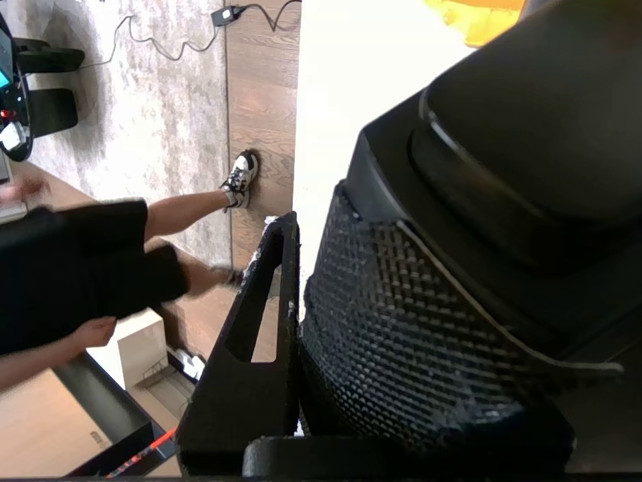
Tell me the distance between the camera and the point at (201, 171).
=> 2.01 m.
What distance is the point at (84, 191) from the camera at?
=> 2.87 m.
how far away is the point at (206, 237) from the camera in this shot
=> 2.13 m.
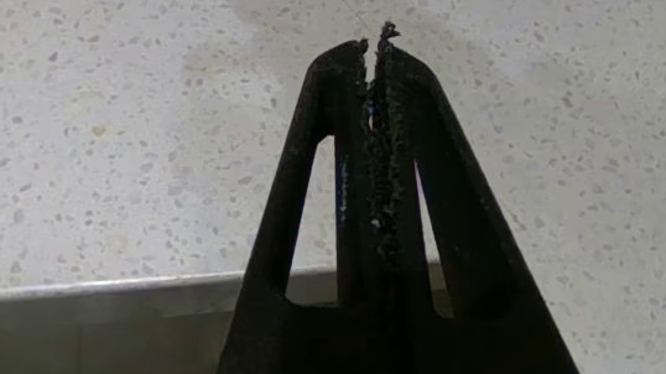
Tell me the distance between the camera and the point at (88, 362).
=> 0.29 m.
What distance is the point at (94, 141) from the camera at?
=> 0.30 m.
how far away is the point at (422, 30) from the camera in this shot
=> 0.34 m.
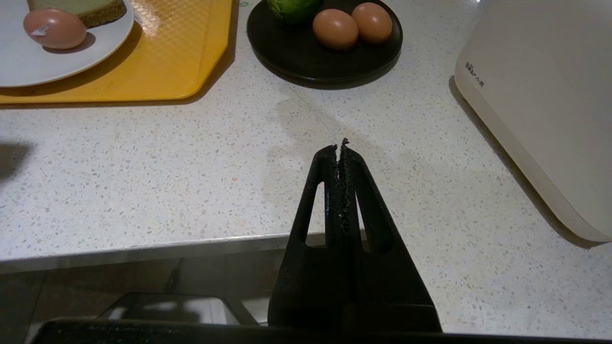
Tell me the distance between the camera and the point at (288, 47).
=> 0.40 m.
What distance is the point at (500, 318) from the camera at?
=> 0.26 m.
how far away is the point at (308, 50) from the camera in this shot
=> 0.40 m.
